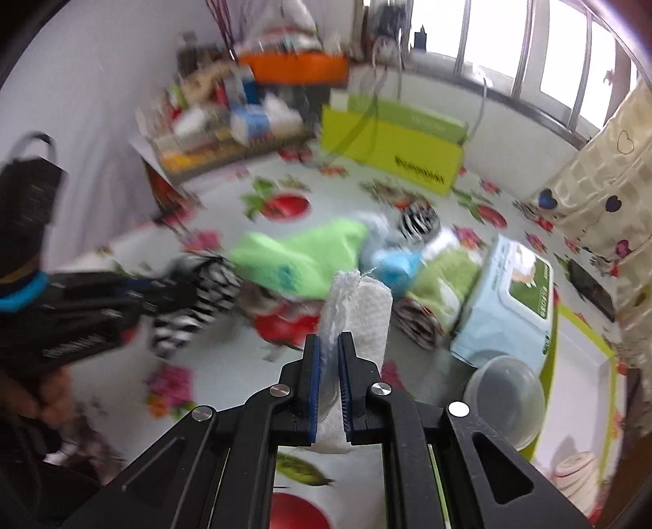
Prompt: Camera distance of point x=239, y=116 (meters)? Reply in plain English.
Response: The range from the camera to point x=239, y=116 is 0.432 metres.

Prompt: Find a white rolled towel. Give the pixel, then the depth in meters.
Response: x=359, y=305, 0.133 metres

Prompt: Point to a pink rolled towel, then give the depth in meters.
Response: I can't spot any pink rolled towel.

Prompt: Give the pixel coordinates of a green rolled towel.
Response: x=443, y=277

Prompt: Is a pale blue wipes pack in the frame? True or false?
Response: True

